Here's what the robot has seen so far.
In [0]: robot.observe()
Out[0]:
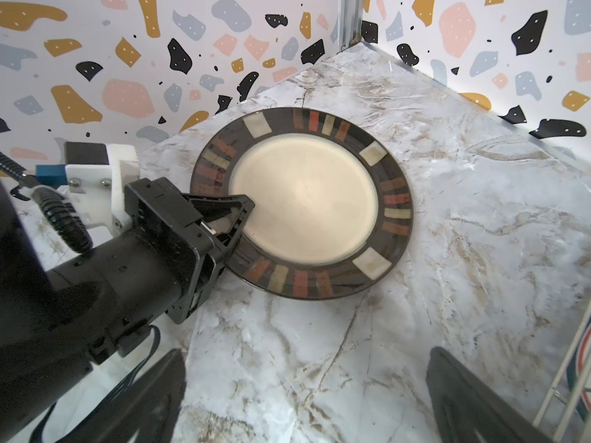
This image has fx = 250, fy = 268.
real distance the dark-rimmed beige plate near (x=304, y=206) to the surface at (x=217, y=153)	11.0cm
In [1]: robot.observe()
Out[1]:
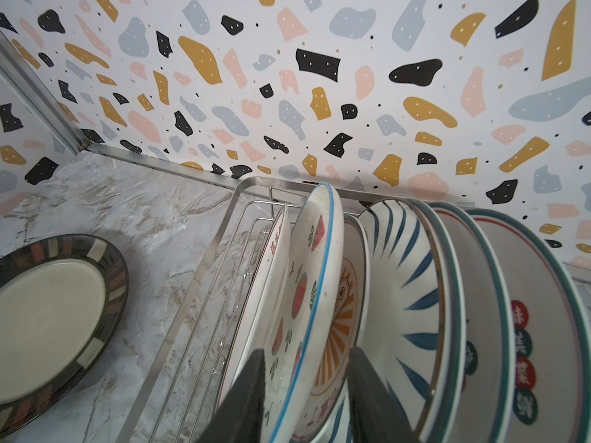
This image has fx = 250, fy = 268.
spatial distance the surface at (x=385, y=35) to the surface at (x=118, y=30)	34.9cm
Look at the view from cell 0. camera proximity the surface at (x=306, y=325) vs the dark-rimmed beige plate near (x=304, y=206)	the surface at (x=306, y=325)
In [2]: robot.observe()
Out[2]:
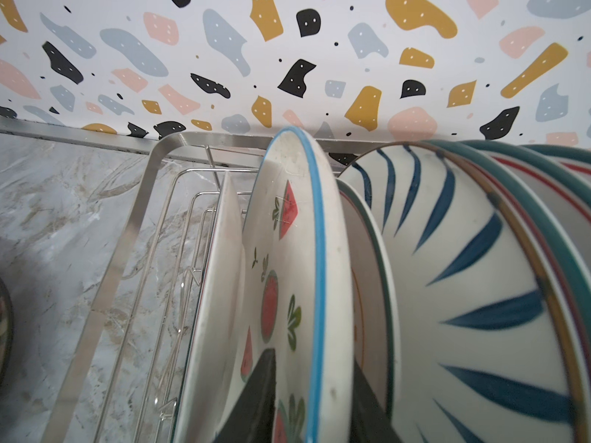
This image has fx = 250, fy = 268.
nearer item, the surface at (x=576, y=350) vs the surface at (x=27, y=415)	the surface at (x=576, y=350)
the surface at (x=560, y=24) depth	18.9cm
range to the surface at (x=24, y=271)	27.0cm
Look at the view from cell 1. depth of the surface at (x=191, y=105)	39.8cm
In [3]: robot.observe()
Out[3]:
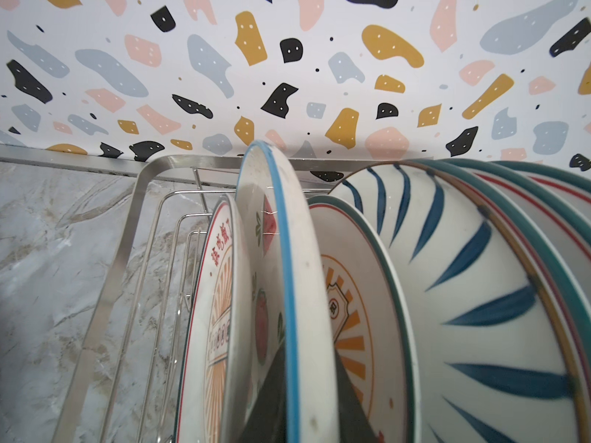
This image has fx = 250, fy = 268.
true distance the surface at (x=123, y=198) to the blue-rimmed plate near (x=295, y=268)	32.2cm
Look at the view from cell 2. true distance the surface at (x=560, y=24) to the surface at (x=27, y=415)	53.1cm
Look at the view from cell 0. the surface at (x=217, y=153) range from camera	27.7cm
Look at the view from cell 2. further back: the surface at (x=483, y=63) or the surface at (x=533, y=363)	the surface at (x=483, y=63)
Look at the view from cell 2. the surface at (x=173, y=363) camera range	23.3cm
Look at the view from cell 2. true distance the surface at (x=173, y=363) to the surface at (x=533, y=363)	25.8cm
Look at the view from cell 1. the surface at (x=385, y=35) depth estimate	24.7cm
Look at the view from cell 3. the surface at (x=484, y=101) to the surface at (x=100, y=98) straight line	42.8cm
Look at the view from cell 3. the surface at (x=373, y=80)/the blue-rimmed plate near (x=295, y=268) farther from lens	the surface at (x=373, y=80)
